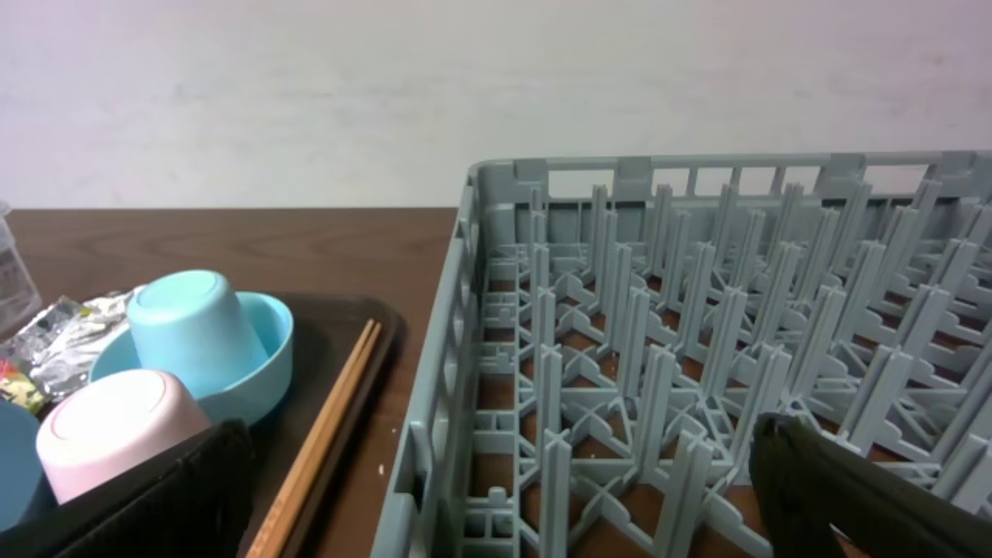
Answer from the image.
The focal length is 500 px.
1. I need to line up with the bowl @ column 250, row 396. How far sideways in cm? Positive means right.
-14.9
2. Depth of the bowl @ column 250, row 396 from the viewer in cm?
30.6
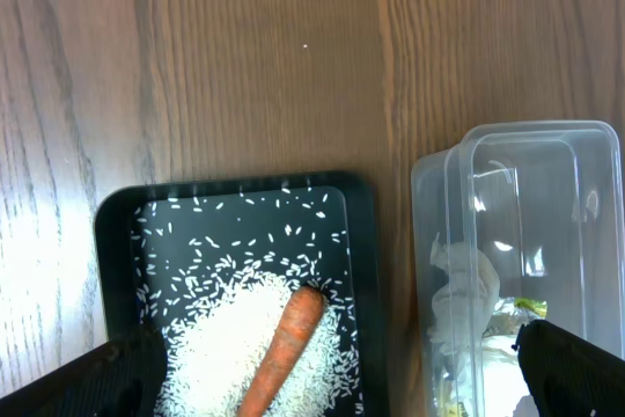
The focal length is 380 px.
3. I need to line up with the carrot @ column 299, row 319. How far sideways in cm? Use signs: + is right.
-3.0
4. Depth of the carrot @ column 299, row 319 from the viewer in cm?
28.4
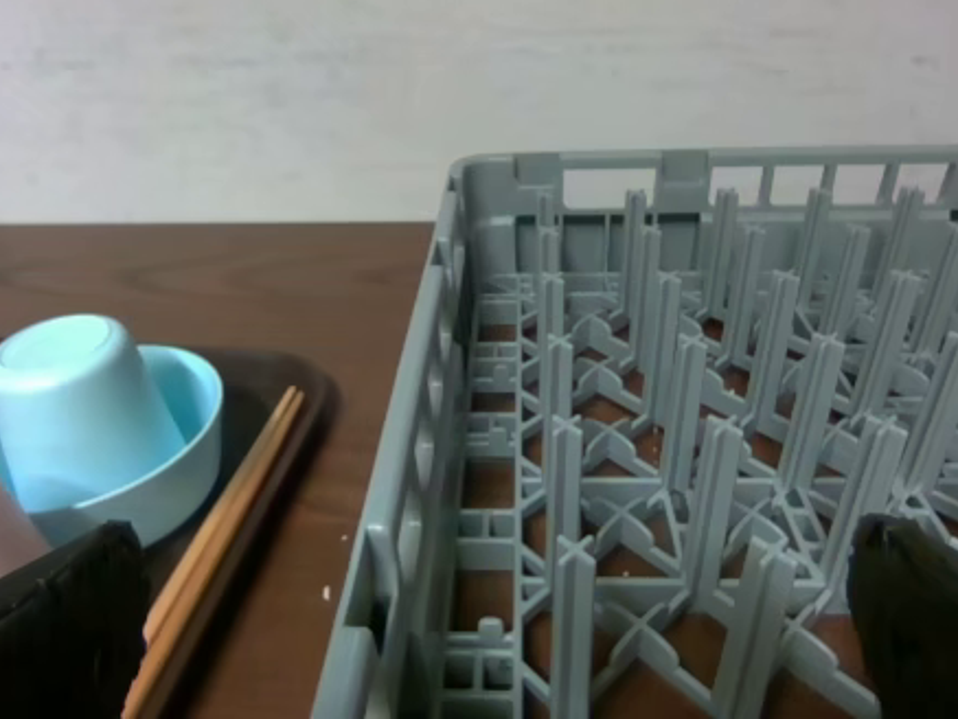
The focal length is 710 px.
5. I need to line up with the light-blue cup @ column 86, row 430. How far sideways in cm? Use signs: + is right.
-16.8
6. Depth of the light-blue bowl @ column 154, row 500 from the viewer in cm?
30.2
